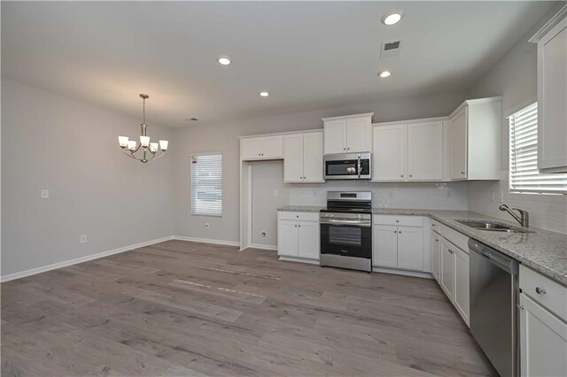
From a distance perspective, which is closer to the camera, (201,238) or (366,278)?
(366,278)

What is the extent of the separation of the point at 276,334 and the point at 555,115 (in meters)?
2.61

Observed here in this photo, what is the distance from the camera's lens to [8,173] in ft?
10.7

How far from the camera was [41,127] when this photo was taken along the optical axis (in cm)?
360

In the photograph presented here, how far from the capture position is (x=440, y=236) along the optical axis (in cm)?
284

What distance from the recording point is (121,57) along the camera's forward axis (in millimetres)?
2646

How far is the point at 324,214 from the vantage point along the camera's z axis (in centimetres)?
384

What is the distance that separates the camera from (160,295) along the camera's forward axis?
2891 mm

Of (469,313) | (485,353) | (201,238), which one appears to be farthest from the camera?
(201,238)

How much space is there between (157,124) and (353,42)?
15.8ft

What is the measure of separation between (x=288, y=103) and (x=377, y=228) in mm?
2610

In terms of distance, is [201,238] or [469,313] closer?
[469,313]

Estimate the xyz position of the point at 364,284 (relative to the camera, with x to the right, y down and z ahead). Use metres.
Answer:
(1.11, 1.32, 3.17)

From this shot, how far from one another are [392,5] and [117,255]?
5.62 meters

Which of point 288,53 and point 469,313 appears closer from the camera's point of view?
point 469,313

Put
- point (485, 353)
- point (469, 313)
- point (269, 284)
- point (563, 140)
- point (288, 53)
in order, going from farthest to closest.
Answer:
point (269, 284) → point (288, 53) → point (469, 313) → point (485, 353) → point (563, 140)

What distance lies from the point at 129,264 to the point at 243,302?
99.8 inches

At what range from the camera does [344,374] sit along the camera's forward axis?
166cm

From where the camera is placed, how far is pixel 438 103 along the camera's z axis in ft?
12.5

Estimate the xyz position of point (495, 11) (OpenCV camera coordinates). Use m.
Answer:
(1.80, -1.50, 1.97)

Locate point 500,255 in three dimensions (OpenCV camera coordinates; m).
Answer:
(1.45, 0.45, 1.54)

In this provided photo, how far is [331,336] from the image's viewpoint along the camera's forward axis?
2.09 meters

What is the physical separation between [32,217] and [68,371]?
3.00m
